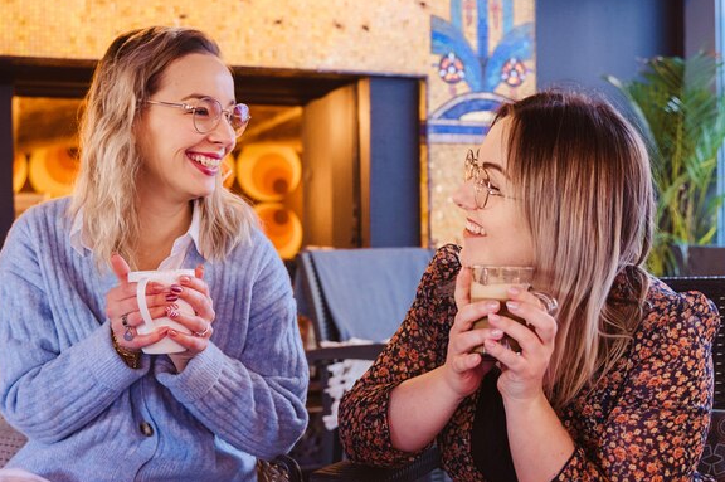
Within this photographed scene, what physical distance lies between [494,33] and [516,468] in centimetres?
555

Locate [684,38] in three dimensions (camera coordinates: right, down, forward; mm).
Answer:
(2449, -1543, 7478)

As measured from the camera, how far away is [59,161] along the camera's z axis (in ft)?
19.8

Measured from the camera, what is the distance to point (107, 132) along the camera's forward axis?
1910mm

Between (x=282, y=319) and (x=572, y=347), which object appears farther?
(x=282, y=319)

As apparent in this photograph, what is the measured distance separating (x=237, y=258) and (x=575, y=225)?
0.72 metres

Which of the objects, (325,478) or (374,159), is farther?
(374,159)

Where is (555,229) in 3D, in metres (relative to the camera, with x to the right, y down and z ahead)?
(0.31, -0.02, 1.58)

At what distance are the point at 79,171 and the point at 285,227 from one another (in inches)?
186

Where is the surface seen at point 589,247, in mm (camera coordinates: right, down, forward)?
(369, 10, 1592)

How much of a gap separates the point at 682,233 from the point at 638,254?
18.1ft

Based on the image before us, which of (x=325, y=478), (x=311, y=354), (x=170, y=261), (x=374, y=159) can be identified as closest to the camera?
(x=325, y=478)

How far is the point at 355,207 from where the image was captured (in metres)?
6.47

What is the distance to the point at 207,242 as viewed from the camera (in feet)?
6.47

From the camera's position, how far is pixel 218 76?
6.40 feet

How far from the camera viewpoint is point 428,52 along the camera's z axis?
654cm

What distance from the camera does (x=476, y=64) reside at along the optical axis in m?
6.69

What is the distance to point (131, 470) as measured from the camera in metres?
1.77

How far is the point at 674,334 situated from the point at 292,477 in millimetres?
786

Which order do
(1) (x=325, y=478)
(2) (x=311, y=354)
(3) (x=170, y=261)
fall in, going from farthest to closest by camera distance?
(2) (x=311, y=354)
(3) (x=170, y=261)
(1) (x=325, y=478)

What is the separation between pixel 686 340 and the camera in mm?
1541

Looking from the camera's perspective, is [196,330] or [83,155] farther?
[83,155]

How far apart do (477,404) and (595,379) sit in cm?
21
